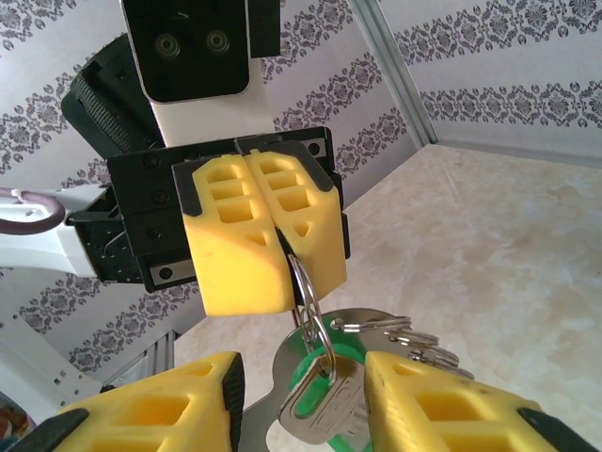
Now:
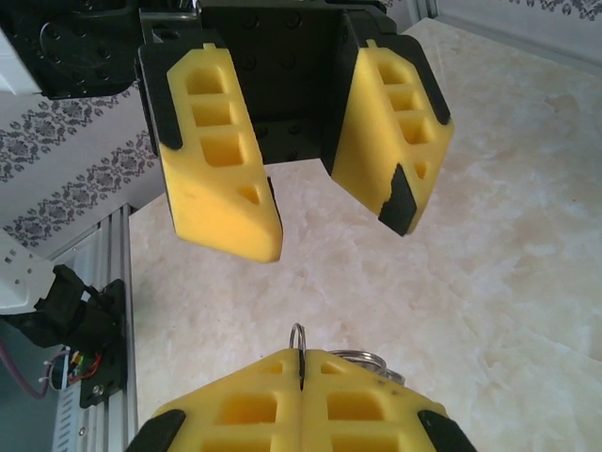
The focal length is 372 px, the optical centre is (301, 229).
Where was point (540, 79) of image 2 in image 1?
[538, 176]
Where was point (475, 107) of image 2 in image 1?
[485, 206]
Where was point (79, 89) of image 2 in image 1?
moved
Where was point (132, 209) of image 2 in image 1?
[176, 335]
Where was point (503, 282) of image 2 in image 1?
[548, 360]
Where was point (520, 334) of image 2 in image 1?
[582, 414]
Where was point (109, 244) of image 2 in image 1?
[154, 370]
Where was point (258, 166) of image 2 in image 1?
moved
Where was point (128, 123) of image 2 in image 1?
hidden
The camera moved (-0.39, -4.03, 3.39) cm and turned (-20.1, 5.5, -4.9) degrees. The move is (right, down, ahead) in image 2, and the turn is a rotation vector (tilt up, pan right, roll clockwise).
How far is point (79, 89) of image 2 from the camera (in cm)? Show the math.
In image 1: it moved, so can't triangulate
Depth ≈ 20.3 cm
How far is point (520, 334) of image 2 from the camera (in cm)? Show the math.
In image 1: (582, 414)
Lens distortion: small
Without the rotation = (582, 414) rotated by (20.1, -5.5, 4.9) degrees = (496, 282)
Shift in y = 282 - 334 = -52 px
Pixels from centre = 282 - 229 = 53 px
Depth = (focal length × move down - pixels from centre × move ahead) / shift = (372 × (-4.03) - 53 × 3.39) / (-52) = (-1499.16 - 179.67) / (-52) = -1678.83 / (-52) = 32.3 cm
